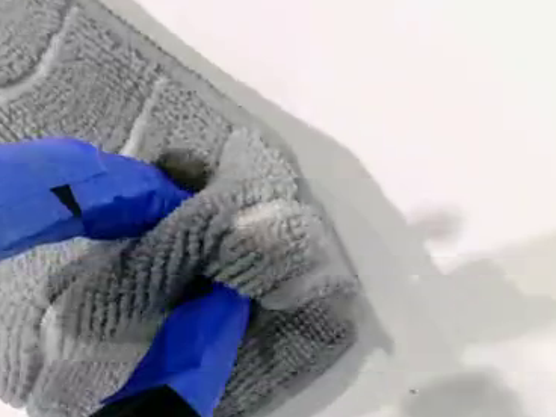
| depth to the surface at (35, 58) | 15.2cm |
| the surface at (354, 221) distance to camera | 15.3cm |
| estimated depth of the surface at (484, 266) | 14.8cm |
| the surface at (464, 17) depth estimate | 13.1cm |
